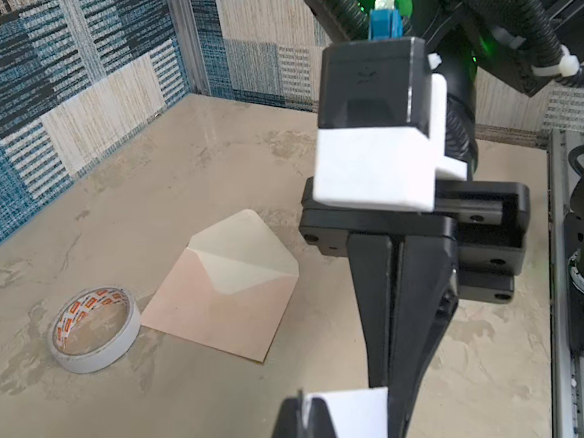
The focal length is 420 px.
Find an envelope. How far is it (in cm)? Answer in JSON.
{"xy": [223, 297], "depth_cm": 49.9}
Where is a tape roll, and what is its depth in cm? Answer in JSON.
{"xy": [77, 312], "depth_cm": 48.8}
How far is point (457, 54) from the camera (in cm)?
23.9
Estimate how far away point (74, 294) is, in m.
0.523
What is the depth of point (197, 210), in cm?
62.6
